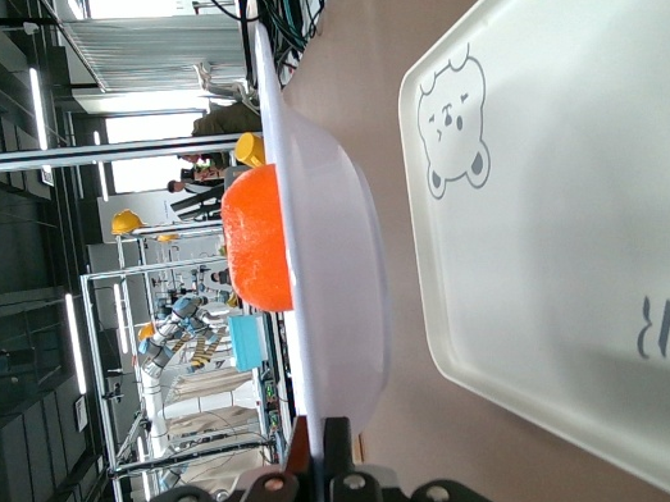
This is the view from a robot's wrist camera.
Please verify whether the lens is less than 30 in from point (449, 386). yes
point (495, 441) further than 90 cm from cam no
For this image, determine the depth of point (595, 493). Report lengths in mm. 275 mm
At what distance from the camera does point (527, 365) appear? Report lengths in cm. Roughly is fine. 32 cm
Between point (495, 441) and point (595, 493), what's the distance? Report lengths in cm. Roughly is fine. 11 cm
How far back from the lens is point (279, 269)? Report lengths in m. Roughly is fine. 0.19 m
